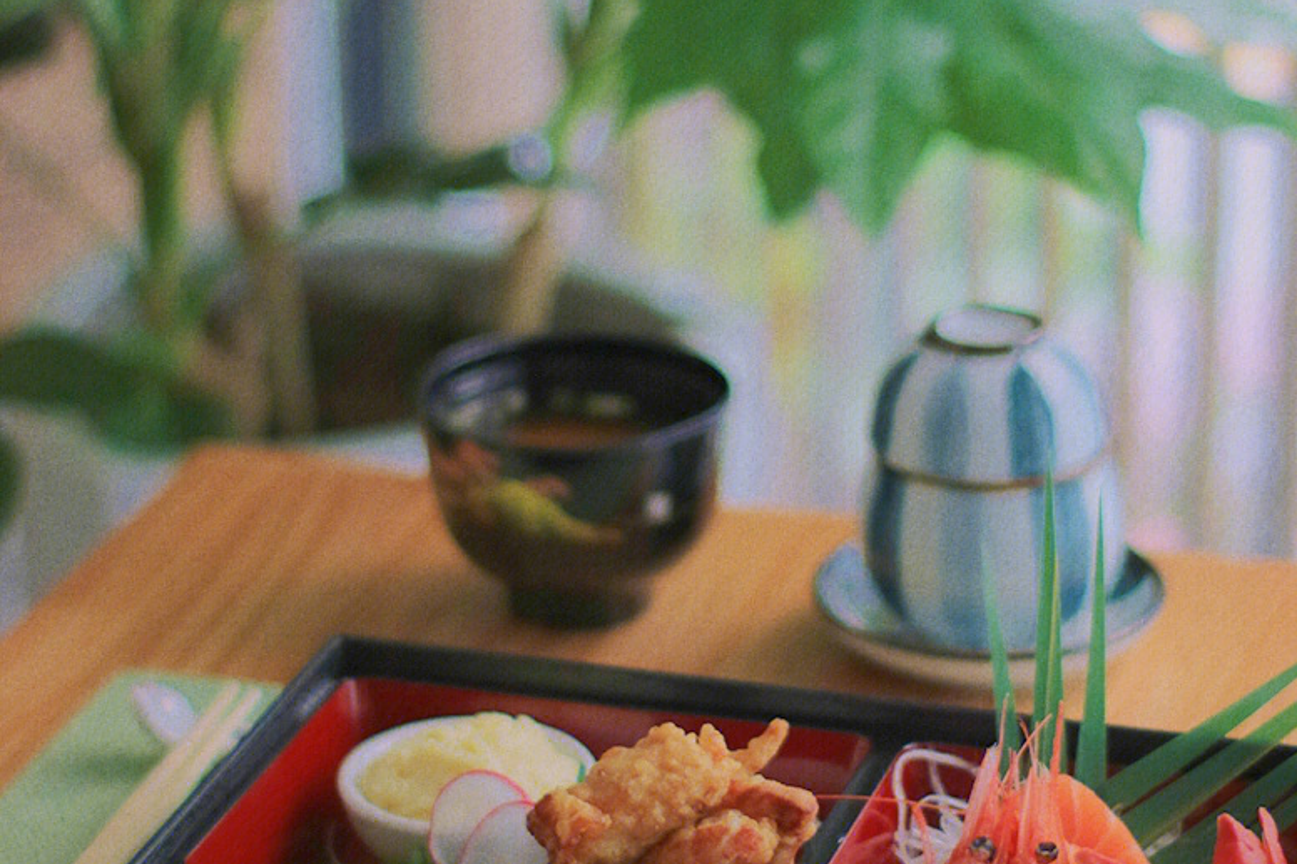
So is the black soup bowl at 574,463 further from the camera than 0.87 meters, would you say? (Y/N)
Y

What's the range from the camera to the ceramic saucer? Tell me briefly.
The ceramic saucer sits 1.197 meters from the camera.

is the camera less than 2 meters away from the fried chicken piece at 644,801
(Y/N)
Y

